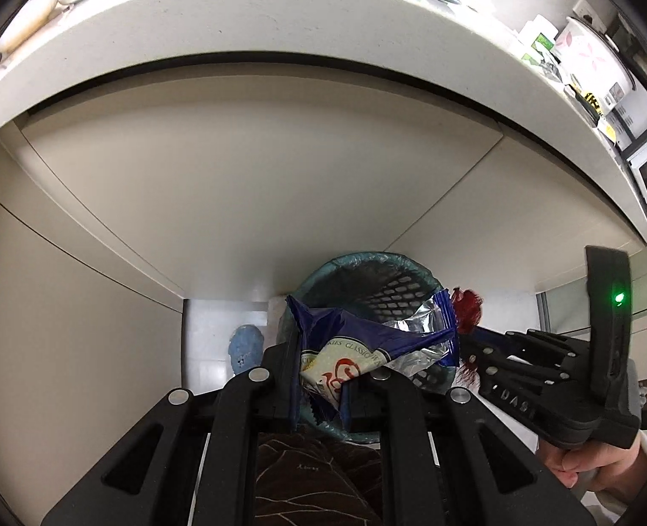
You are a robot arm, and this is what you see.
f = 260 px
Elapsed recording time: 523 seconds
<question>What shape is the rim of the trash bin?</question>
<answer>The rim of the bin is round.</answer>
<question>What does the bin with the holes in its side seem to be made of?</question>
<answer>It seems to be made of plastic.</answer>
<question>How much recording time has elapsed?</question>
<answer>523 seconds</answer>
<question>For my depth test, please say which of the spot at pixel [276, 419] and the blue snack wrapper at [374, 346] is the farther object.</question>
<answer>blue snack wrapper at [374, 346]</answer>
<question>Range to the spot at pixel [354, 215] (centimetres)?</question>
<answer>27.6</answer>
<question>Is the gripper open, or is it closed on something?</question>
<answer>The gripper looks closed around the wrapper it is holding.</answer>
